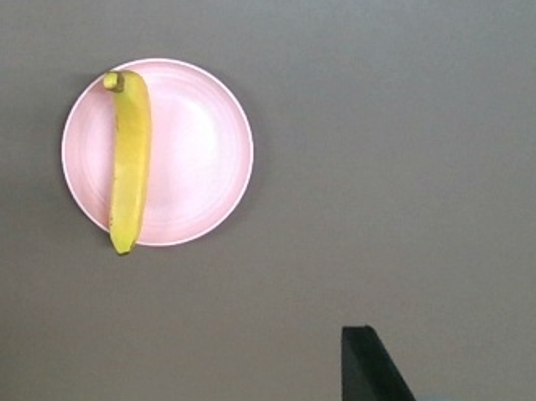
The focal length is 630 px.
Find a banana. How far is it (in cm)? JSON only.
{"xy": [127, 85], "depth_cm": 60.4}
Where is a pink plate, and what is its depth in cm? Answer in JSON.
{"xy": [200, 125], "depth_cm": 66.2}
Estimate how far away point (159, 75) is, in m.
0.652
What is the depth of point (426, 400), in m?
0.719
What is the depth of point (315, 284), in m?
0.697
